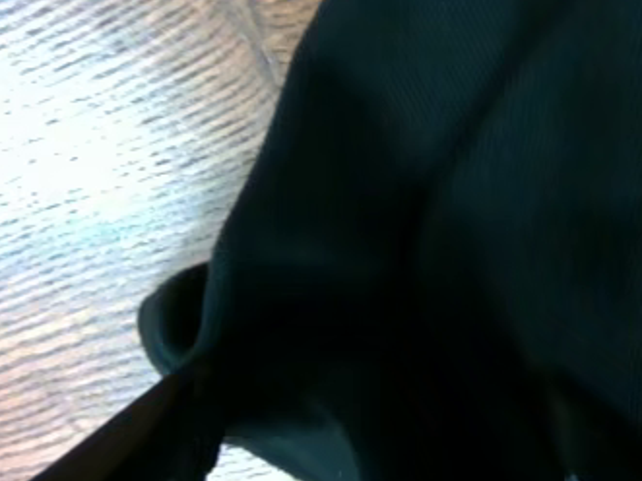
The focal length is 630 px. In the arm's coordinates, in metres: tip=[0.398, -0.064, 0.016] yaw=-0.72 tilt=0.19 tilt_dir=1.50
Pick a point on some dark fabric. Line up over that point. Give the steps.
Dark fabric: pixel (623, 191)
Where the gripper would land: (388, 315)
Error right in the picture ≈ 0.040 m
Error up in the picture ≈ 0.026 m
Picture right, in the arm's axes = (cos(yaw), sin(yaw)) = (cos(-0.72), sin(-0.72)) = (0.752, -0.659)
Picture up, in the arm's axes = (-sin(yaw), cos(yaw)) = (0.659, 0.752)
Move = error right * picture right + error up * picture up = 0.040 * (0.752, -0.659) + 0.026 * (0.659, 0.752) = (0.047, -0.007) m
New position = tip + move = (0.398, -0.064) + (0.047, -0.007) = (0.445, -0.071) m
Distance to move = sqrt(0.047^2 + (-0.007)^2) = 0.048 m
Lined up before moving (within 0.02 m)? 0.048 >= 0.02, so no
